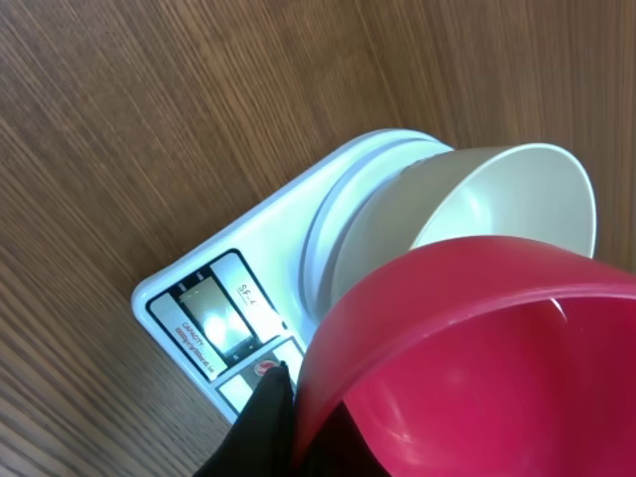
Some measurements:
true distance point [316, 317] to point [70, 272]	13.2 cm.
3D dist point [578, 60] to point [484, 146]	12.4 cm.
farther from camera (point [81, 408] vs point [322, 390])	Point [81, 408].
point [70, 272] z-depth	20.4 cm.
